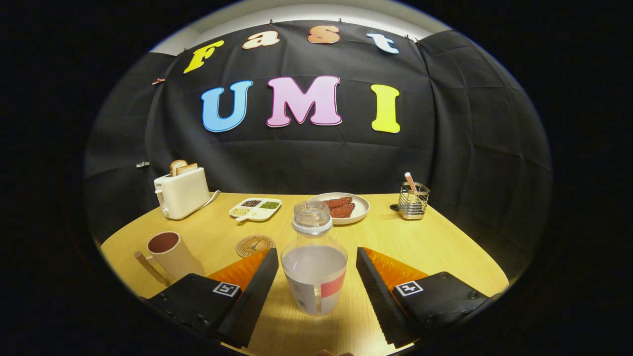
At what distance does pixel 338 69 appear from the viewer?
1.940 feet

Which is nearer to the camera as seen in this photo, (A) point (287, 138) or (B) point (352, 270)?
(B) point (352, 270)

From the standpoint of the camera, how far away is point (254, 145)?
67.1 centimetres

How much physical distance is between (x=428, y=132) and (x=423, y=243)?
710 millimetres

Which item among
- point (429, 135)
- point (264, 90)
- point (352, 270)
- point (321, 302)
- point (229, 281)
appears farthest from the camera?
point (429, 135)

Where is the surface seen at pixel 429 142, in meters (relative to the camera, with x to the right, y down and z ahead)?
(0.594, -0.261, 0.706)

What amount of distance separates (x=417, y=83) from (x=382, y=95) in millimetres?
301

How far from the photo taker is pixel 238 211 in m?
0.43

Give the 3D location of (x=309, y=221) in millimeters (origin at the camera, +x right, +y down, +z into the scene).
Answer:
(-8, 31, 115)

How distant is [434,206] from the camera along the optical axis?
0.76m

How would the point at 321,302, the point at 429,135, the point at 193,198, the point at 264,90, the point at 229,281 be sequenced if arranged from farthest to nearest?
the point at 429,135 → the point at 264,90 → the point at 193,198 → the point at 321,302 → the point at 229,281

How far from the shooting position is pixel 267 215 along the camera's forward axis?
41.0 centimetres

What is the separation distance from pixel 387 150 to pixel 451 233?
52.4 centimetres

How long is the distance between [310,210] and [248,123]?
2.300ft

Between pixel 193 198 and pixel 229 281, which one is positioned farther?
pixel 193 198

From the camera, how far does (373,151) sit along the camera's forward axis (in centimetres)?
70.5

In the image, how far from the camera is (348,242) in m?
0.33

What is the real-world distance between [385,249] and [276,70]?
2.980 feet

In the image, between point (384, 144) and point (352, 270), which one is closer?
point (352, 270)

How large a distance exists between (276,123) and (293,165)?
23.1 cm

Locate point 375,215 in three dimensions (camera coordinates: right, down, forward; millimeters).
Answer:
(159, 102, 444)

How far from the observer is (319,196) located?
1.761 feet

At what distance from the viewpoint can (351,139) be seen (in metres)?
0.69
